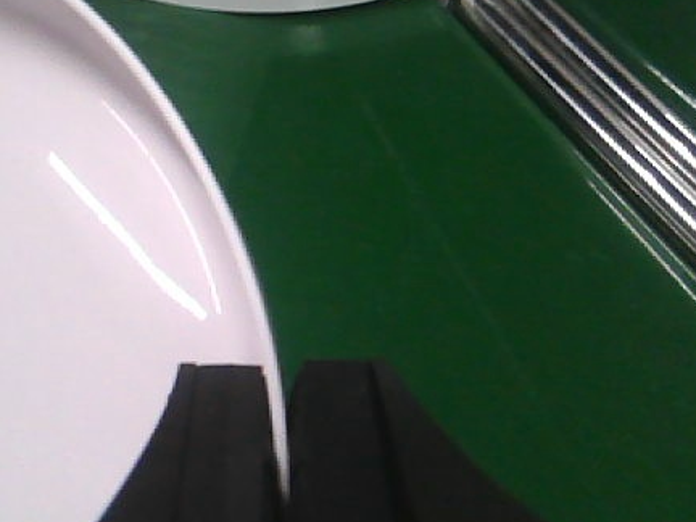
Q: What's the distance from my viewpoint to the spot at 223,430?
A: 9.4cm.
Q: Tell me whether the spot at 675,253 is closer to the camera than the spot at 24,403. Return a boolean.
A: False
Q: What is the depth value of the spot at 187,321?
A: 13.6cm.
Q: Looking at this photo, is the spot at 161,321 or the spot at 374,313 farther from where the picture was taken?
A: The spot at 374,313.
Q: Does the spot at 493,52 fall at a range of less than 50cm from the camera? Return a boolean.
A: False
